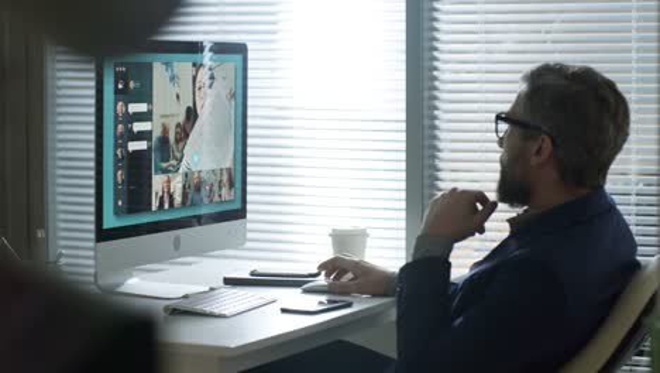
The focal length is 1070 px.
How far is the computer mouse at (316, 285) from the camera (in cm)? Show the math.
Edges: (300, 287), (328, 287)
Real size ~ 6.2 cm
Size in the image = 328 - 300 = 28 px
Distance from the camera = focal length * real size / size in the image = 1070 * 6.2 / 28 = 236.9 cm
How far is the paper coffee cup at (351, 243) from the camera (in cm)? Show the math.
Edges: (329, 235), (368, 235)
Real size ~ 10.2 cm
Size in the image = 368 - 329 = 39 px
Distance from the camera = focal length * real size / size in the image = 1070 * 10.2 / 39 = 279.8 cm
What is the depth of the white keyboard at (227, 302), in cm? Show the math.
Edges: (171, 302), (274, 302)
Real size ~ 21.0 cm
Size in the image = 274 - 171 = 103 px
Distance from the camera = focal length * real size / size in the image = 1070 * 21.0 / 103 = 218.2 cm
